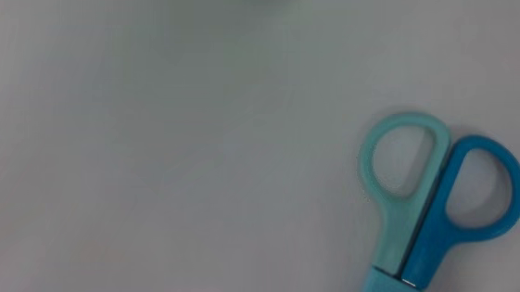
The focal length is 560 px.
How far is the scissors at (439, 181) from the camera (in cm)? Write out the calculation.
True span ≈ 4.7 cm
Opposite edges: (439, 120), (439, 263)
Span in the image = 263 - 120 = 143 px
Depth = focal length × true span / span in the image = 560 × 4.7 / 143 = 18.4 cm
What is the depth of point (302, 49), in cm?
21.2
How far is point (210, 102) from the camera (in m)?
0.217
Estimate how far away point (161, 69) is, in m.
0.225
